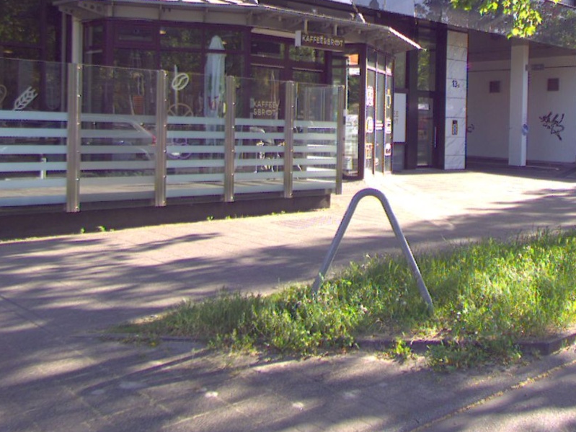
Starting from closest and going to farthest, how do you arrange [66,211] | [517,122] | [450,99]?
[66,211], [450,99], [517,122]

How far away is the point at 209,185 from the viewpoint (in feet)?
34.8

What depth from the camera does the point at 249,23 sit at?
13.9 metres

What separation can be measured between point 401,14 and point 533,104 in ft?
38.4

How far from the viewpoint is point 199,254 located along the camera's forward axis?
7906mm

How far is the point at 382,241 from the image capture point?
885 centimetres

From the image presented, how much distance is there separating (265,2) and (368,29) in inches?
110

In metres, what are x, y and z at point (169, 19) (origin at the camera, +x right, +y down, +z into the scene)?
(-2.24, -3.61, 13.53)

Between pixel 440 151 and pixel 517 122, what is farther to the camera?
pixel 517 122

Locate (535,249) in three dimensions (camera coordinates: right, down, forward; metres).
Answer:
(2.34, 0.31, 6.70)

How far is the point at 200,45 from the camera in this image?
45.0 feet

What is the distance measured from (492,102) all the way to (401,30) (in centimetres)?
1512

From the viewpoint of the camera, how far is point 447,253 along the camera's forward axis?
7549 millimetres

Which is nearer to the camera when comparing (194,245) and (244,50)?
(194,245)

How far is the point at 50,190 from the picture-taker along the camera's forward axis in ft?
30.8

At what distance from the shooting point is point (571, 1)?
78.2ft

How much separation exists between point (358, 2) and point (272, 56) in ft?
10.4

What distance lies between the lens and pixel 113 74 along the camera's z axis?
13.5 meters

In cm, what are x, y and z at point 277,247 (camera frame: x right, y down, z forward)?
(-11, 34, 838)

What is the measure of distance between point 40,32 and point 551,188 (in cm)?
1204

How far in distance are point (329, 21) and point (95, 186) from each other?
6761 millimetres

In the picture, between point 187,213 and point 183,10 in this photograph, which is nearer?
point 187,213

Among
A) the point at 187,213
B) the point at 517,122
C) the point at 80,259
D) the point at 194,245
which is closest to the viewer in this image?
the point at 80,259
